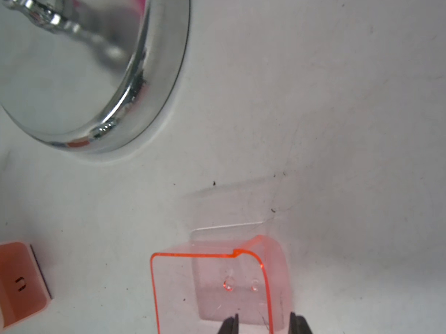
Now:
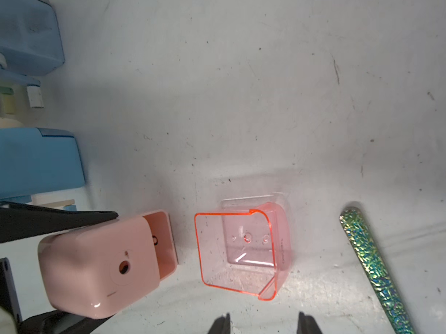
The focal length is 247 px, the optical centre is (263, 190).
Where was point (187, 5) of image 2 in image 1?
[95, 254]
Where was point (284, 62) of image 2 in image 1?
[207, 314]
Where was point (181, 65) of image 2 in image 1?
[101, 314]
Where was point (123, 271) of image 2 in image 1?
moved
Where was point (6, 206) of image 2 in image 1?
moved
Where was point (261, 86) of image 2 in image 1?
out of view
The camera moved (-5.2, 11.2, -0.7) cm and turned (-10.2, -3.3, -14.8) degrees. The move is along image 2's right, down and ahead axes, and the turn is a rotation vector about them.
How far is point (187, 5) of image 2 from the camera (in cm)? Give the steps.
Match in image 1: (95, 254)
Lens distortion: small, but non-square pixels can throw off triangulation
Estimated depth ~ 18.7 cm
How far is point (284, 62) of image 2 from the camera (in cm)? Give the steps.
Match in image 1: (207, 314)
Lens distortion: small, but non-square pixels can throw off triangulation
Estimated depth ~ 16.4 cm
